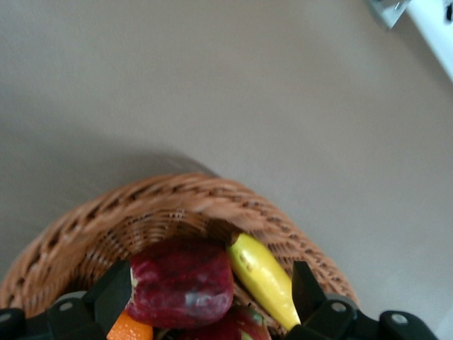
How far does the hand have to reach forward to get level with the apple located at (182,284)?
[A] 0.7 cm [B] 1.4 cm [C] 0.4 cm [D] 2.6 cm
[D] 2.6 cm

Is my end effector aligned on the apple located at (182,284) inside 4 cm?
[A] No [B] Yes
[B] Yes

